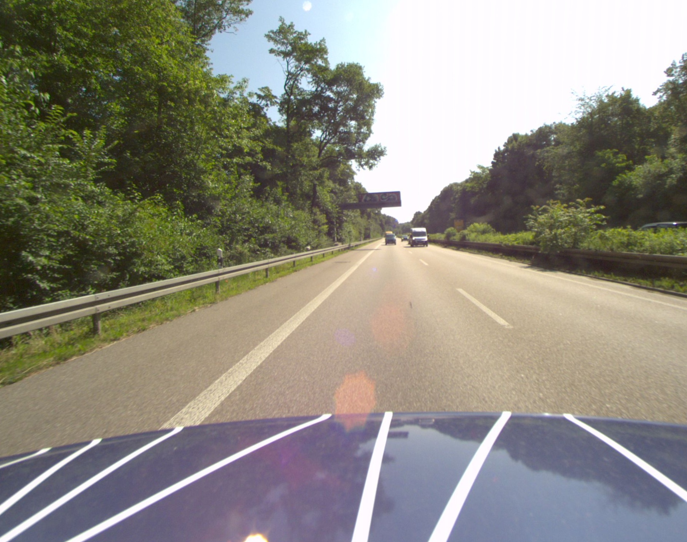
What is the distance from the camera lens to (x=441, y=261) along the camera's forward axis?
822 inches

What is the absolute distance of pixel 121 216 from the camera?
31.0 feet

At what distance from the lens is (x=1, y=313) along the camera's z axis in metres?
6.42

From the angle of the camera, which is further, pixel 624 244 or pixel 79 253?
pixel 624 244

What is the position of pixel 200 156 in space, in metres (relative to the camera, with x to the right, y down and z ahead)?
(-6.12, -5.09, 15.89)

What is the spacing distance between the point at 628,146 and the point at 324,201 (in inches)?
1604

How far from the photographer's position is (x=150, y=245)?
928 centimetres

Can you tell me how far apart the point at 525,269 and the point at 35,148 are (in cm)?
1594

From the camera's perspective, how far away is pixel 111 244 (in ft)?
25.5

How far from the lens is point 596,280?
33.0 feet

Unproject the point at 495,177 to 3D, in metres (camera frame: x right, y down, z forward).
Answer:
(34.30, -20.83, 72.65)

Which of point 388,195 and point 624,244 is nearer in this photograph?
point 624,244

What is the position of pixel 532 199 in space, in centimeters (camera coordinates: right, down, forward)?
(3286, -1225, 5547)

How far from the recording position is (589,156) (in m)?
40.8

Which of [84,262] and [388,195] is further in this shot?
[388,195]

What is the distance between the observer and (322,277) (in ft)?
48.2

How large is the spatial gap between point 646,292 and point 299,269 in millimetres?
14001

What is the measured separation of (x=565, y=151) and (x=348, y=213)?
30956 millimetres

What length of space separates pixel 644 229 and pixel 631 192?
478 cm

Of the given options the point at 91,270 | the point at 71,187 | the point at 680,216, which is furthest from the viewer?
the point at 680,216

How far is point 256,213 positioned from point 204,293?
320 inches

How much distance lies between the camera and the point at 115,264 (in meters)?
10.1

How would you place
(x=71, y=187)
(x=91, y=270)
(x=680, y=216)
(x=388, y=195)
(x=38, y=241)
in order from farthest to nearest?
1. (x=388, y=195)
2. (x=680, y=216)
3. (x=91, y=270)
4. (x=71, y=187)
5. (x=38, y=241)
